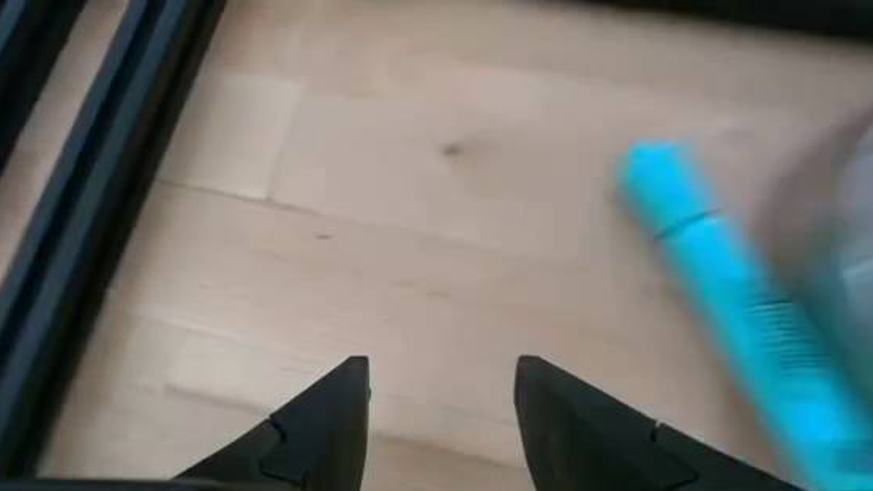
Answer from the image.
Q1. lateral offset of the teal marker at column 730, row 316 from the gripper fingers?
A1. right by 8.6 cm

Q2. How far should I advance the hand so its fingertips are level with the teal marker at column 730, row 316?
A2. 3.3 cm

